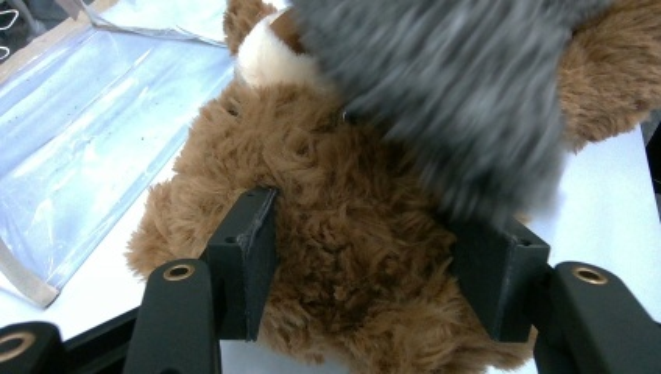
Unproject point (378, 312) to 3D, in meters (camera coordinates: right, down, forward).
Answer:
(0.013, 0.033, 0.089)

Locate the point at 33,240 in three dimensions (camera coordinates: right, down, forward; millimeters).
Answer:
(-184, 33, 208)

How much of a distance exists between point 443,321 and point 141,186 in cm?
21.3

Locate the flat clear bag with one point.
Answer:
[84,141]

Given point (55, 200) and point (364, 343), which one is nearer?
point (364, 343)

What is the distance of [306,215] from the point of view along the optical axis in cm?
9.1

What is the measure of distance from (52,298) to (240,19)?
0.587 feet

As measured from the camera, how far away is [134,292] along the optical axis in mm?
184

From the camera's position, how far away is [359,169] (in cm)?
9.1

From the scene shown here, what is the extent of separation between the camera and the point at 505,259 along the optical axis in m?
0.07

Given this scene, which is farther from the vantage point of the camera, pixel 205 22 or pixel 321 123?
pixel 205 22

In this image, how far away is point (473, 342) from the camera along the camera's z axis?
85 mm

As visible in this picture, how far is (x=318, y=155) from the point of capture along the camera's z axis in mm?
92

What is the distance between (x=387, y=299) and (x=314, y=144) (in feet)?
0.15

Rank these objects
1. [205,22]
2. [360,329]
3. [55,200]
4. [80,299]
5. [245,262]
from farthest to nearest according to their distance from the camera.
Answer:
[205,22] > [55,200] > [80,299] > [360,329] > [245,262]

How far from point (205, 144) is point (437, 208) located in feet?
0.24

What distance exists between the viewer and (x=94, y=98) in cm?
28.3

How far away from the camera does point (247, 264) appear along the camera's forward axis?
2.71 inches
